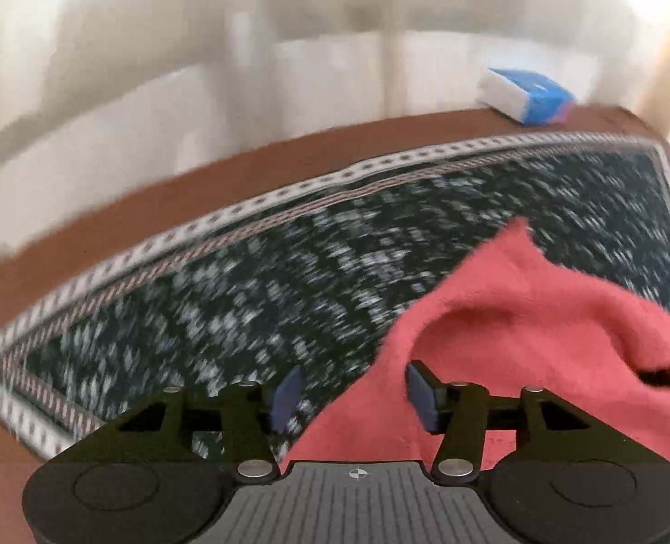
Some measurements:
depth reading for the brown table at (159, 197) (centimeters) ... 31.8
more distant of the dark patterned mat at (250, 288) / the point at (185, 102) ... point at (185, 102)
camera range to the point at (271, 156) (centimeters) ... 35.0
